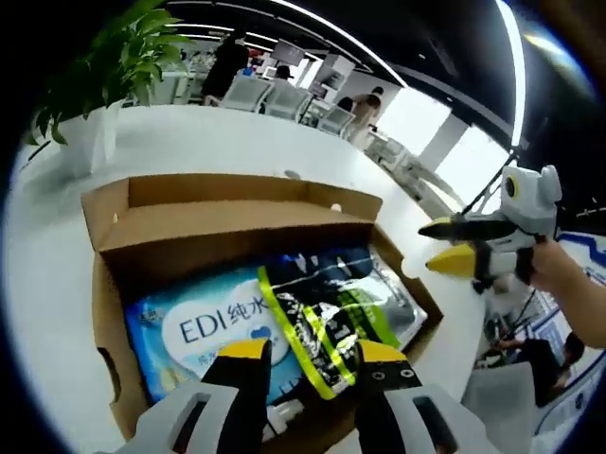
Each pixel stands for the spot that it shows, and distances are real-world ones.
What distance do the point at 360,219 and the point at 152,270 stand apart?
23.9cm

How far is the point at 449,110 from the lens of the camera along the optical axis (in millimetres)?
2941

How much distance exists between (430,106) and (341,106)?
9.029 ft

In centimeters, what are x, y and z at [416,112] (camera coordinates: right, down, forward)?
(249.6, -329.9, 354.4)

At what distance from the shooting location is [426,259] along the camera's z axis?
491 mm

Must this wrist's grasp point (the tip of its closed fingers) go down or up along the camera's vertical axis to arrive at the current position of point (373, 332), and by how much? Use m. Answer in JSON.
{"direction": "down", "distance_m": 0.026}

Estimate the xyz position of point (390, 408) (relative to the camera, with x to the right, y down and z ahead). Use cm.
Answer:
(2.6, 5.5, 4.8)

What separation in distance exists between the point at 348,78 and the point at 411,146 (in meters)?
2.974

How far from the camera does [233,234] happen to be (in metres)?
0.142

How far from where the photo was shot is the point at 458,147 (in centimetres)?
311.3

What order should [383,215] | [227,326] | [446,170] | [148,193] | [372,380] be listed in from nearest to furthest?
1. [372,380]
2. [227,326]
3. [148,193]
4. [383,215]
5. [446,170]

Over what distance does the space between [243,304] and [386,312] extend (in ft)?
0.444

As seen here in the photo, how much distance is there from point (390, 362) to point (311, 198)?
310mm

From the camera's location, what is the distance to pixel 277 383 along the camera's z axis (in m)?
0.124

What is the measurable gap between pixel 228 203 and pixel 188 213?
75 mm

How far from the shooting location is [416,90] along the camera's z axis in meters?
3.315

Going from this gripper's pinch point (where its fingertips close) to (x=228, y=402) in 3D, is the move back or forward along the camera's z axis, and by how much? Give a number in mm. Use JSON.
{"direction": "back", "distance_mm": 80}

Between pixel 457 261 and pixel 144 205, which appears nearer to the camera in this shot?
pixel 457 261

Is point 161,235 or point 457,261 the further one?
point 457,261

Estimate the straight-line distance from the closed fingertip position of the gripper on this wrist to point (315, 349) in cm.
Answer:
2.8

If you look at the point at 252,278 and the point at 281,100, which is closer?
the point at 252,278

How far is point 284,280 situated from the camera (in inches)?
6.66

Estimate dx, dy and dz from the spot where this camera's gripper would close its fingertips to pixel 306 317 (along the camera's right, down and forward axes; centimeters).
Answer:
(-0.3, 0.4, 2.9)

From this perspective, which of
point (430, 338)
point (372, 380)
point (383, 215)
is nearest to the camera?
point (372, 380)

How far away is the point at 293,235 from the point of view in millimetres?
183

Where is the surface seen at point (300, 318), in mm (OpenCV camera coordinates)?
(-10, 55, 151)

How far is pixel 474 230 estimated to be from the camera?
19.5cm
